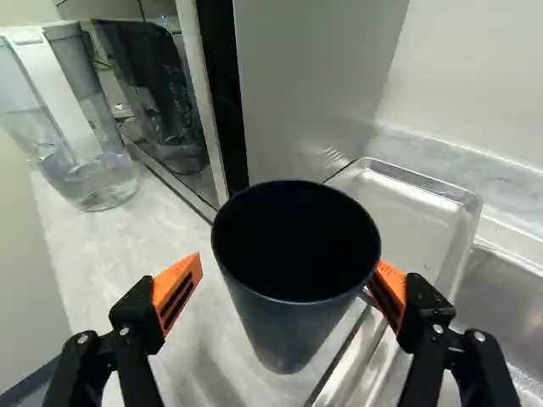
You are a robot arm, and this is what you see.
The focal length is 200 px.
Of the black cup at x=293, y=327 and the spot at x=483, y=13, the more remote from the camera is the spot at x=483, y=13.
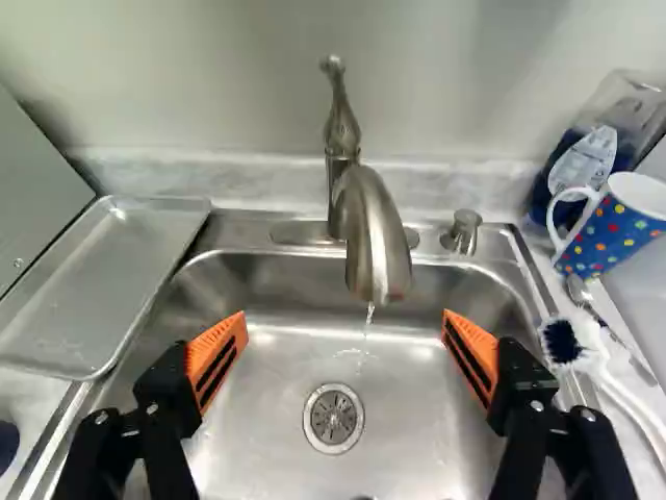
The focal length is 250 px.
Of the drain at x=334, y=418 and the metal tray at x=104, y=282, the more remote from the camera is the drain.
